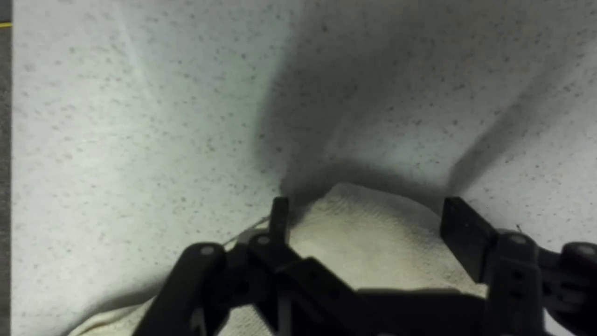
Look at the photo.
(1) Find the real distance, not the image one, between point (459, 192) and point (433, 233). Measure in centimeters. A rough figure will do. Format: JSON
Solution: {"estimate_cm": 3}
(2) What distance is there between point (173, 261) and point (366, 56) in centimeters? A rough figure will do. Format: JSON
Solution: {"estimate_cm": 14}
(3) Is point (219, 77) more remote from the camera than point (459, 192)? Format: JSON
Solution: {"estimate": false}
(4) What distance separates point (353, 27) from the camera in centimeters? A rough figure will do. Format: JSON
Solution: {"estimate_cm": 12}
